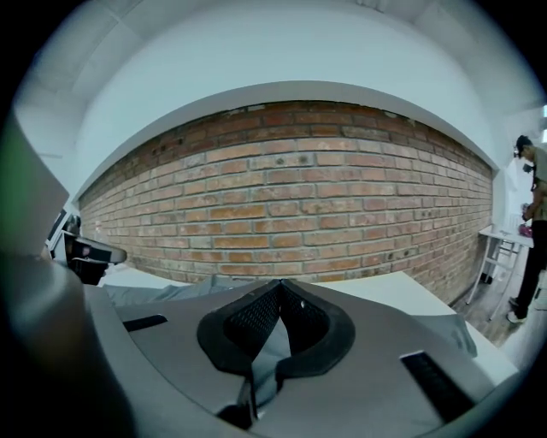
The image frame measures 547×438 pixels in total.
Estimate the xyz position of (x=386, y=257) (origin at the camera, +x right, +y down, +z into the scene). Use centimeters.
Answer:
(47.0, 16.9, 46.4)

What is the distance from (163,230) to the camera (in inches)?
19.67

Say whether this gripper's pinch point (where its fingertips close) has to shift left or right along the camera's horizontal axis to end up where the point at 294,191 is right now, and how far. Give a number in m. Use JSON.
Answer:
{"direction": "right", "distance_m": 0.057}

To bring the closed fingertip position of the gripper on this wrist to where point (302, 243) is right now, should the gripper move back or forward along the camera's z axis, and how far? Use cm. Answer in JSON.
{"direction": "forward", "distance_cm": 36.7}

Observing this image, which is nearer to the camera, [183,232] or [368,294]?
[368,294]

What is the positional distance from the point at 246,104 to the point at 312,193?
0.418 m

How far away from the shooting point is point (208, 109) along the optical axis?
359 millimetres

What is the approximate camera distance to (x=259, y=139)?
43.8 cm

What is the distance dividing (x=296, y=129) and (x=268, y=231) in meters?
0.400

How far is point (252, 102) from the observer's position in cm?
36.5

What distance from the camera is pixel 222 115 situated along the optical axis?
0.430 metres

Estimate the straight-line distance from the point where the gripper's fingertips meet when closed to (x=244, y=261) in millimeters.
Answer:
427

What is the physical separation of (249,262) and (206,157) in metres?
0.461

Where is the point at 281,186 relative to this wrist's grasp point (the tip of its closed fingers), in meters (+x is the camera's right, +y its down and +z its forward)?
(0.011, -0.172, 0.348)

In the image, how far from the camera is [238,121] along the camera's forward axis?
0.432 m

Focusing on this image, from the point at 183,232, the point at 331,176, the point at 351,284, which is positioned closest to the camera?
the point at 351,284

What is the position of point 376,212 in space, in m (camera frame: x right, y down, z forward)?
(0.384, -0.026, 0.447)

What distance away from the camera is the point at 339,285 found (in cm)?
38.6

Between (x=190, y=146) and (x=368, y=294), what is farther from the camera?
(x=190, y=146)

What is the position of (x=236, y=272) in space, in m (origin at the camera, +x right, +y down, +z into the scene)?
(-0.185, 0.223, 0.500)

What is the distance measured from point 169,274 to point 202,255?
28.1 centimetres

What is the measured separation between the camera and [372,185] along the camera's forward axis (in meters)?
0.436

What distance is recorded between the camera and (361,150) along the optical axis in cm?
42.3

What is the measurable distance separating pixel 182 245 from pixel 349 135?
2.794 feet

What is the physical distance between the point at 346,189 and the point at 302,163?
190 mm

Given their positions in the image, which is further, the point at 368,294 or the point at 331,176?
the point at 331,176

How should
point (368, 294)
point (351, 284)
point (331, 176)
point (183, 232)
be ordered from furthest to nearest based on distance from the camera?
1. point (183, 232)
2. point (331, 176)
3. point (351, 284)
4. point (368, 294)
